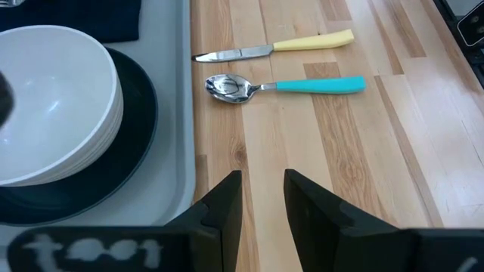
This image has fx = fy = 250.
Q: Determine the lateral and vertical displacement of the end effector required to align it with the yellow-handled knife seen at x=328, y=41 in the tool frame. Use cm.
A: right by 10.3cm and up by 6.7cm
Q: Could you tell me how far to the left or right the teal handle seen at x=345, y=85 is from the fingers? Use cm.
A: right by 11.4cm
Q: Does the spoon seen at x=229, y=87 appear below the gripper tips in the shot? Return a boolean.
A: false
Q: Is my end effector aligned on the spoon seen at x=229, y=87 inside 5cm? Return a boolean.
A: true
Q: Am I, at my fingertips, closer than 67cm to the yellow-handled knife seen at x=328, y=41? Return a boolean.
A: true
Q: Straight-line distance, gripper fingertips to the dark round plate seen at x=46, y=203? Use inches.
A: 8.9in
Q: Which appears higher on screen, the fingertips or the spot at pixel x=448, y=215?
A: the fingertips
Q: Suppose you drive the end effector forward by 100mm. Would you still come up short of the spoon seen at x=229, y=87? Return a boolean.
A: true
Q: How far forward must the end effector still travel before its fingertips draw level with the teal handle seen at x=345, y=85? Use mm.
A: 209mm
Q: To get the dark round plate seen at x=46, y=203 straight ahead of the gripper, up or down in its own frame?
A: down
